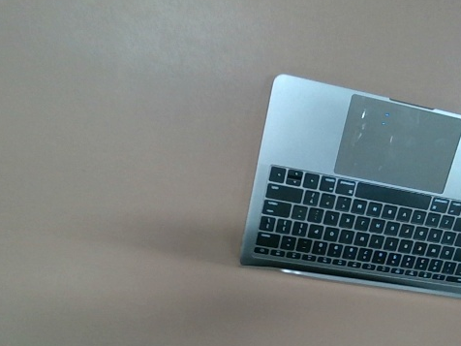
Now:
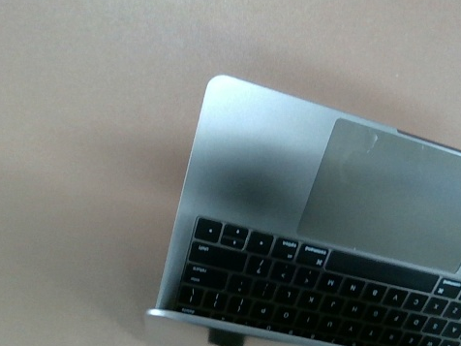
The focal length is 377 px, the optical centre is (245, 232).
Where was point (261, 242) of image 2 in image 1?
[311, 180]
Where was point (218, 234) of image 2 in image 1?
[284, 176]
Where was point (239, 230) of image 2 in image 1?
[297, 172]
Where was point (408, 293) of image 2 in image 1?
[412, 210]
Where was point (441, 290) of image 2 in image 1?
[434, 206]
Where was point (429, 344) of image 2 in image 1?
[433, 250]
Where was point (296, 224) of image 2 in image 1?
[333, 166]
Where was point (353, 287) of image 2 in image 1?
[374, 208]
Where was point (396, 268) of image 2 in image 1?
[402, 193]
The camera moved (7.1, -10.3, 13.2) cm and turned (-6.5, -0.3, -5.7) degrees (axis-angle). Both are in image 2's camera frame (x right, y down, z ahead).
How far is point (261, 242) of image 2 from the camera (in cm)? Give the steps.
In image 1: (311, 180)
Lens distortion: small
With the camera's turn undone = (311, 180) rotated by (6.5, 0.3, 5.7) degrees = (322, 143)
Shift in y = 143 - 242 = -99 px
Pixels from centre = 143 - 232 = -89 px
Depth = (focal length · move down - pixels from centre · move ahead) / shift = (377 · (-10.3) - (-89) · 13.2) / (-99) = (-3883.1 - (-1174.8)) / (-99) = -2708.3 / (-99) = 27.4 cm
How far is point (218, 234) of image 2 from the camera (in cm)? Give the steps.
In image 1: (284, 176)
Lens distortion: small
With the camera's turn undone = (284, 176) rotated by (6.5, 0.3, 5.7) degrees = (295, 136)
Shift in y = 136 - 234 = -98 px
Pixels from centre = 136 - 232 = -96 px
Depth = (focal length · move down - pixels from centre · move ahead) / shift = (377 · (-10.3) - (-96) · 13.2) / (-98) = (-3883.1 - (-1267.2)) / (-98) = -2615.9 / (-98) = 26.7 cm
